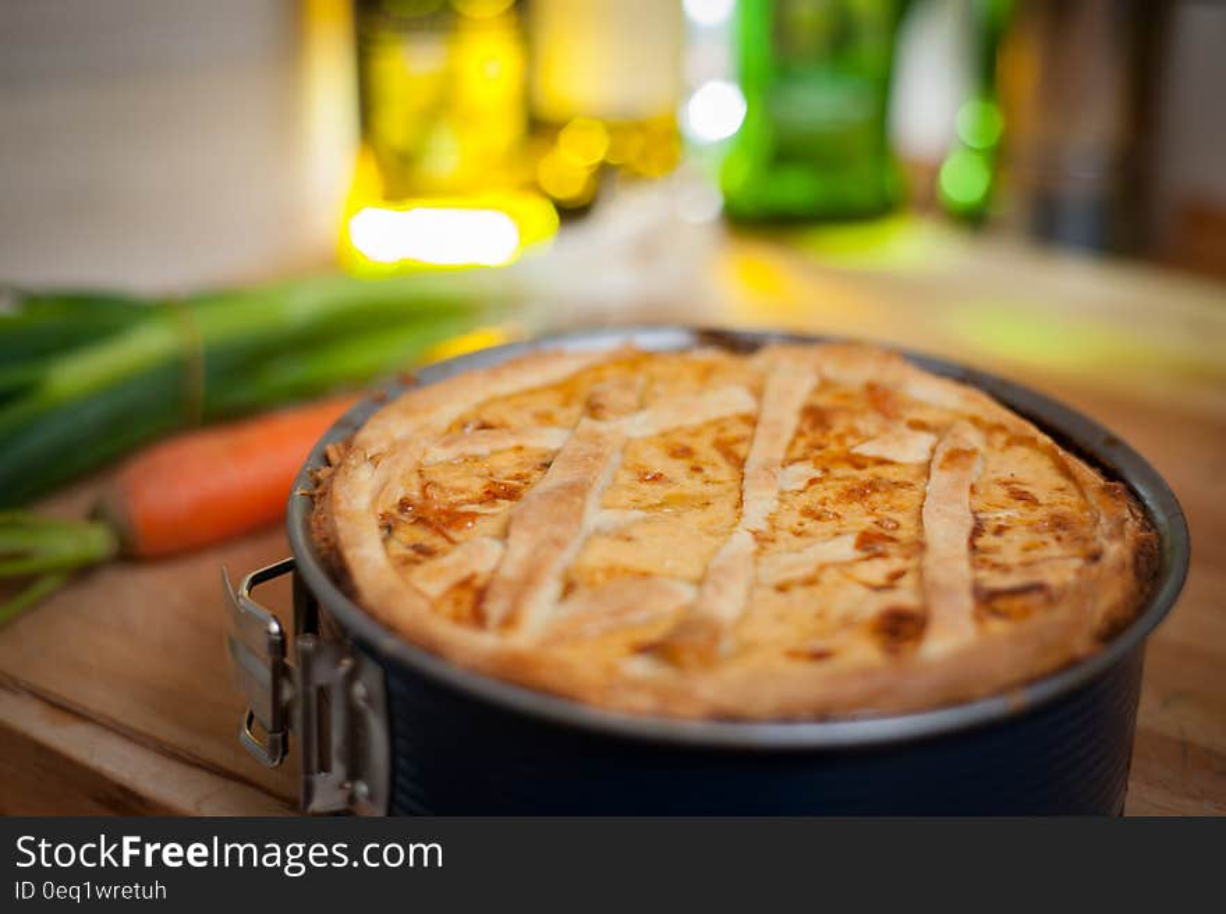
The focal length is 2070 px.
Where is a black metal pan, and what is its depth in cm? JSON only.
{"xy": [680, 767], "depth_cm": 45.0}
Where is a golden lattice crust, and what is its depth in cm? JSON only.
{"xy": [733, 532], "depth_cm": 53.0}
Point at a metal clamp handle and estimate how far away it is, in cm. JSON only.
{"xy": [308, 701], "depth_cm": 48.8}
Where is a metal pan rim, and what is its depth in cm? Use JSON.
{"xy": [782, 729], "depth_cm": 43.9}
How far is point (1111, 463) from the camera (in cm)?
57.4
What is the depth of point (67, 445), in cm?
70.8
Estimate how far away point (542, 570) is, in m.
0.504
